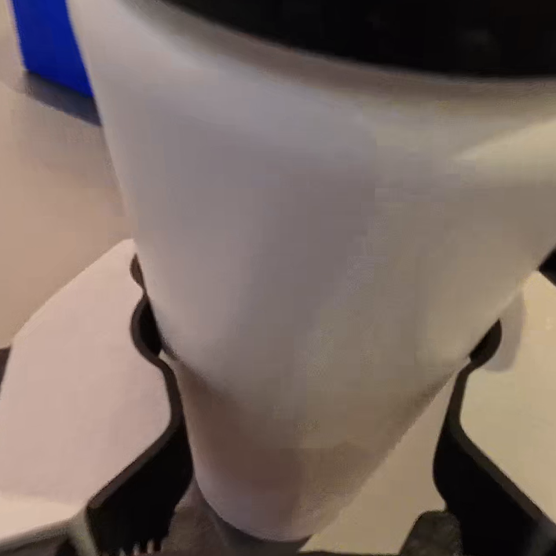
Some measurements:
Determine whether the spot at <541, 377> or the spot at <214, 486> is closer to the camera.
the spot at <541, 377>
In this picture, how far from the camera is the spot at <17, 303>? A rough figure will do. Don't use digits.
twenty-three centimetres
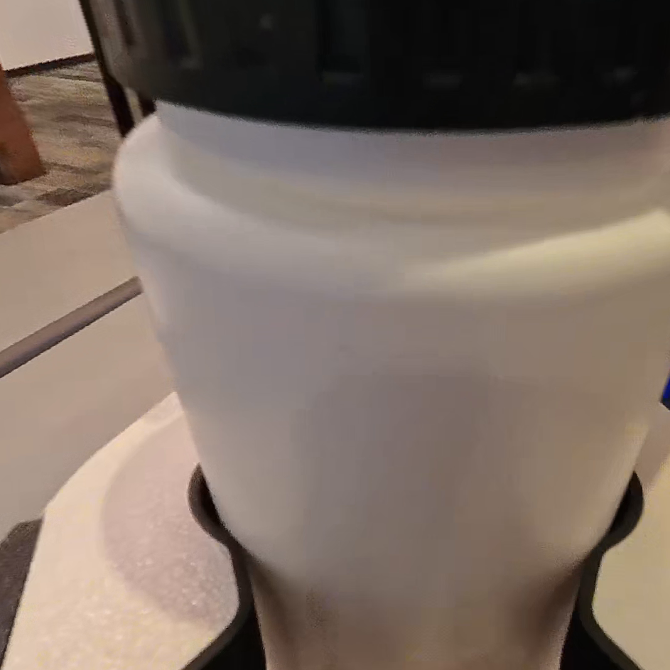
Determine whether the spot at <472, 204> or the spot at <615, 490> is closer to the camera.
the spot at <472, 204>
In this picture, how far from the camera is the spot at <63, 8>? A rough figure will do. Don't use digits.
five hundred twenty-four centimetres
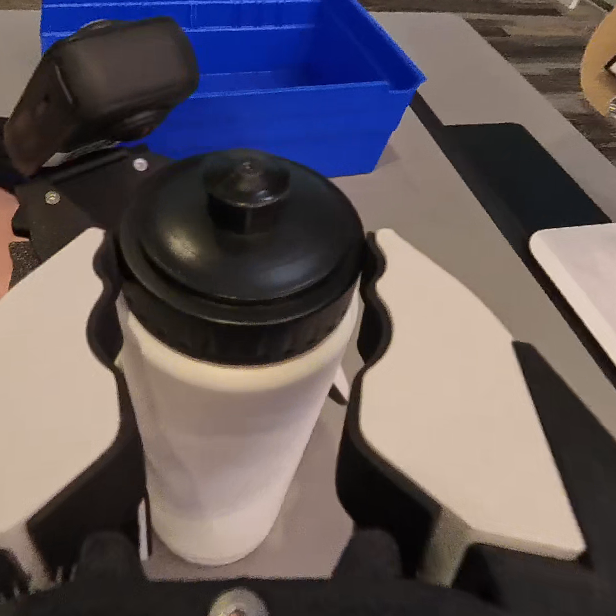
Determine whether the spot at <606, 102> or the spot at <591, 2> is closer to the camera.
the spot at <606, 102>
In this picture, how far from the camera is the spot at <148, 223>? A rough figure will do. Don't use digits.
twelve centimetres
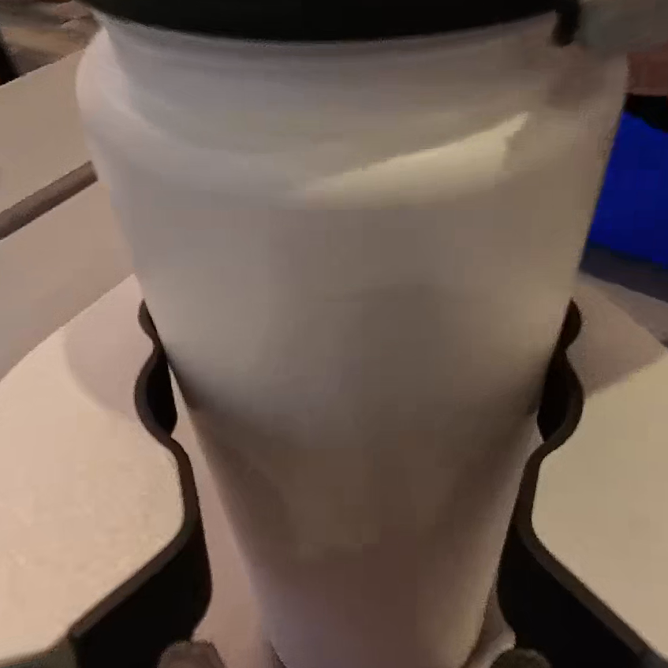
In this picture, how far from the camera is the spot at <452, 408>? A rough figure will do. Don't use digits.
nine centimetres
